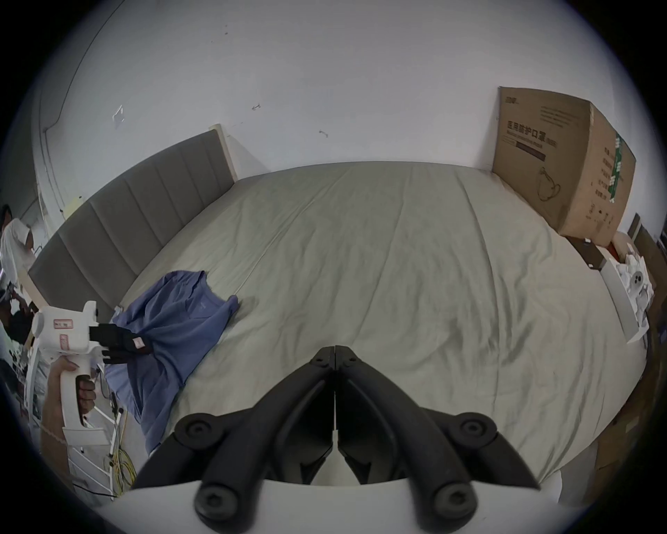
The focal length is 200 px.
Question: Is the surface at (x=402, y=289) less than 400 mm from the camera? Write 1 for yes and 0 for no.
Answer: 1

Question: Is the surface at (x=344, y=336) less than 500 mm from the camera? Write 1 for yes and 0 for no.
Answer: 1

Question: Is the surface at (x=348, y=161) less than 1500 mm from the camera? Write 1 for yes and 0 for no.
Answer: 1

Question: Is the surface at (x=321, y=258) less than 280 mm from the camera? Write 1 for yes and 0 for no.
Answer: 0

